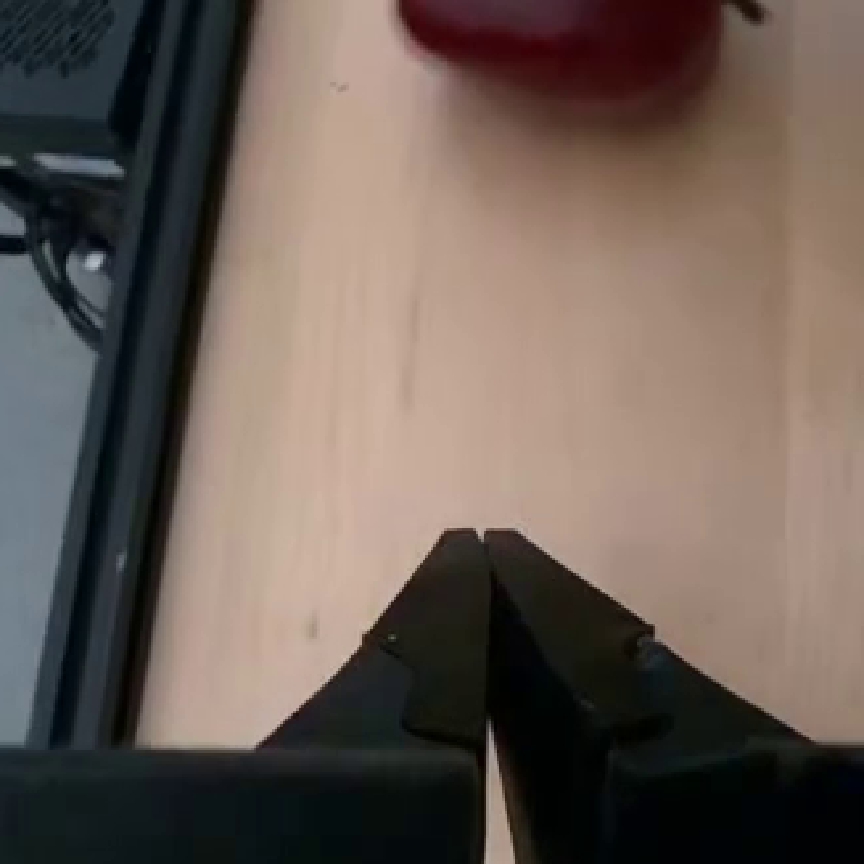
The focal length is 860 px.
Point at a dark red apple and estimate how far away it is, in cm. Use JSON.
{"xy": [582, 22], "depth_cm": 19.2}
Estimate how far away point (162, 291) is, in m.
0.232
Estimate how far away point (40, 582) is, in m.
1.171
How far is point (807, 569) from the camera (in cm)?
20.0
